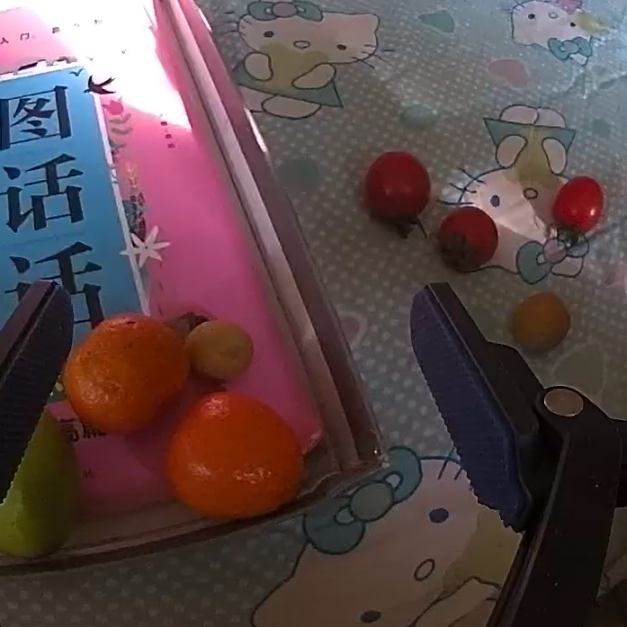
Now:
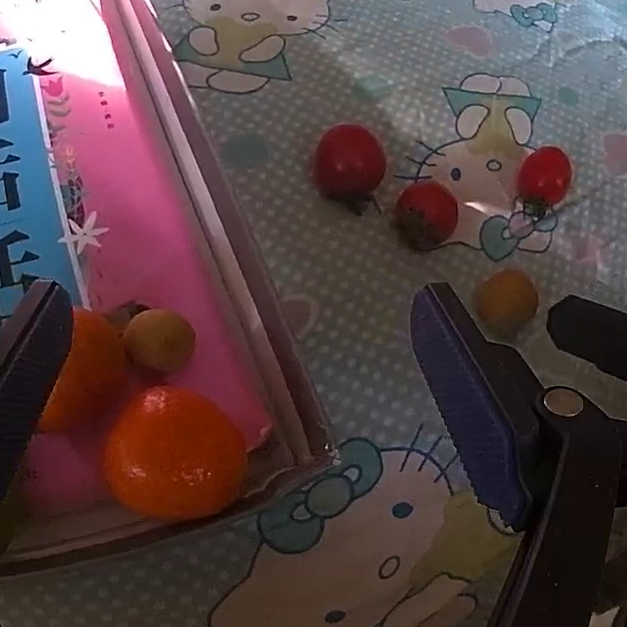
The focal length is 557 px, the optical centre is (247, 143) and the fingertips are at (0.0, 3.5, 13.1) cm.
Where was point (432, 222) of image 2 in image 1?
[473, 246]
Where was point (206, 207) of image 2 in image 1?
[263, 225]
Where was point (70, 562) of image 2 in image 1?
[118, 559]
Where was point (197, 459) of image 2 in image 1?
[255, 461]
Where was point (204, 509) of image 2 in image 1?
[260, 508]
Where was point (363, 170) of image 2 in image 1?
[410, 195]
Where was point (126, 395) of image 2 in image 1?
[187, 400]
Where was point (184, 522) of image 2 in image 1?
[235, 521]
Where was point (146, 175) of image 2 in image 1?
[205, 194]
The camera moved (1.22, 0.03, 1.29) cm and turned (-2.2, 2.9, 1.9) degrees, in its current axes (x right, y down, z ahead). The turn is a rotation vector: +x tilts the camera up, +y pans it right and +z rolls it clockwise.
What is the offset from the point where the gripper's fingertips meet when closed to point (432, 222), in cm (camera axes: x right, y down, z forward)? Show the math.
In image 1: (473, 246)
Lens distortion: too large to triangulate
Estimated depth ~ 22.2 cm
Right of the camera ~ 7.7 cm
Down from the camera ~ 3.3 cm
Offset = (right, down, depth) - fingertips = (7.7, 3.3, 22.2) - (0.0, 3.5, 13.1) = (7.7, -0.2, 9.1) cm
Between the fingers? no
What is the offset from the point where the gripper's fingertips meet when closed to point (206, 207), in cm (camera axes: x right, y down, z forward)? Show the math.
In image 1: (263, 225)
Lens distortion: small
Corrected for the turn = (263, 225) rotated by (2.2, -2.9, -1.9) degrees = (237, 203)
Disparity in x = 237 - 206 = 31 px
Pixels from centre = 237 - 247 = -10 px
Depth = (focal length * move right - pixels from centre * move ahead) / disparity = (557 * 1.22 - (-10) * 1.29) / 31 = (679.54 - (-12.9)) / 31 = 692.44 / 31 = 22.3 cm
Right of the camera = (x - centre x) * depth / focal length = (206 - 247) * 22.3 / 557 = -1.6 cm
Down from the camera = (y - centre y) * depth / focal length = (207 - 143) * 22.3 / 557 = 2.6 cm
Offset = (right, down, depth) - fingertips = (-1.6, 2.6, 22.3) - (0.0, 3.5, 13.1) = (-1.6, -0.9, 9.2) cm
Between the fingers? no
